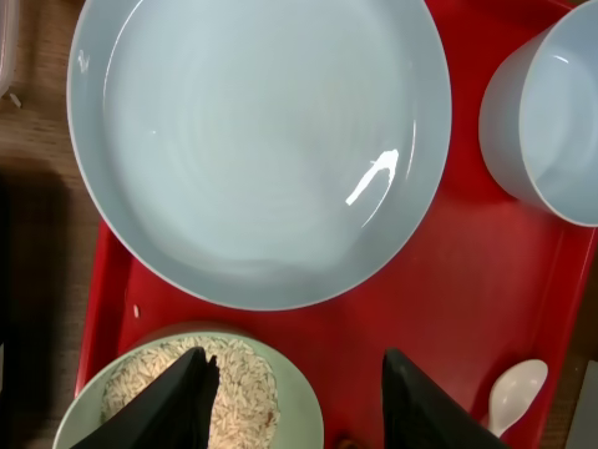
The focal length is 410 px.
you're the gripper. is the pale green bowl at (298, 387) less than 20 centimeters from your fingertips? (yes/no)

Yes

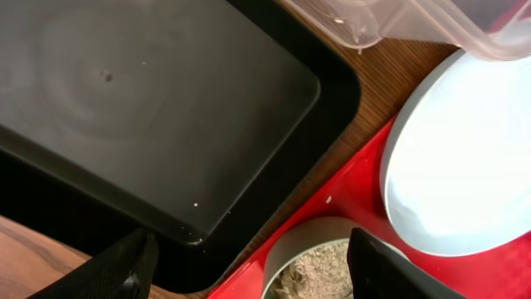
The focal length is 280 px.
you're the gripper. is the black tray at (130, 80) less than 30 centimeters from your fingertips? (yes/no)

Yes

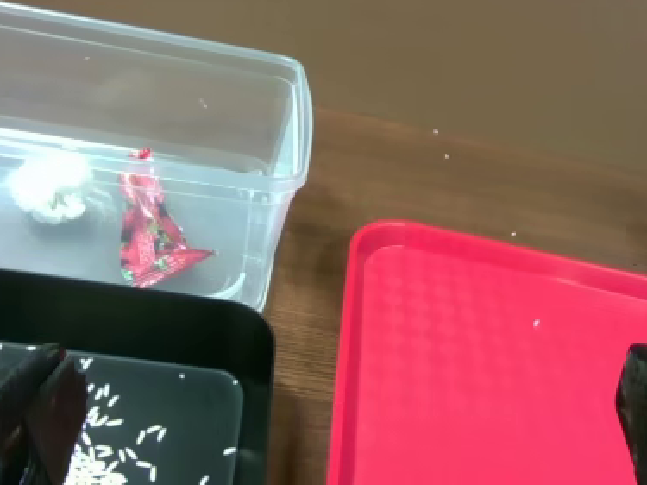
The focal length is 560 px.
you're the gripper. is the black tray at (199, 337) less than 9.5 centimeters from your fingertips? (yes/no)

No

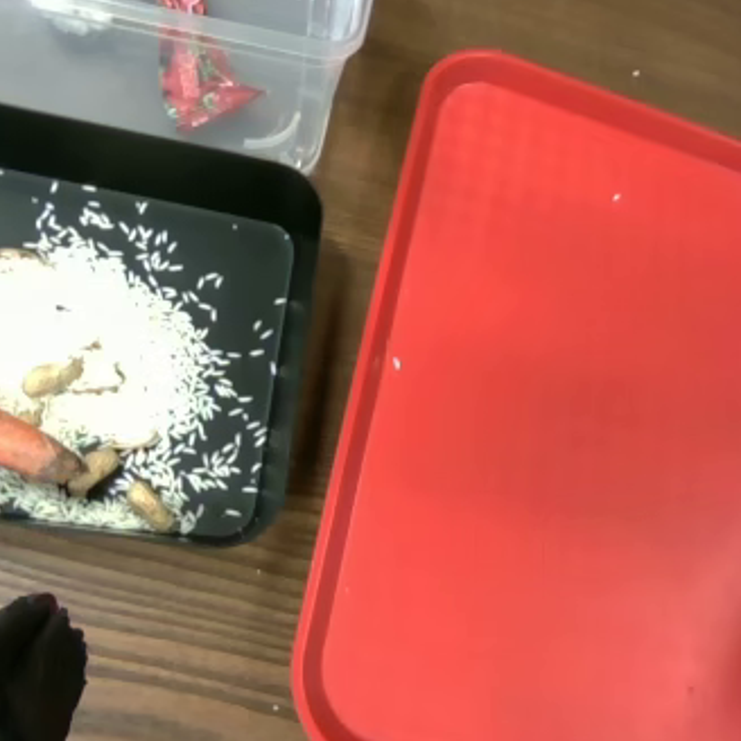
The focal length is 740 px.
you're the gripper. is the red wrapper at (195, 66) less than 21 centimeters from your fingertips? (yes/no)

No

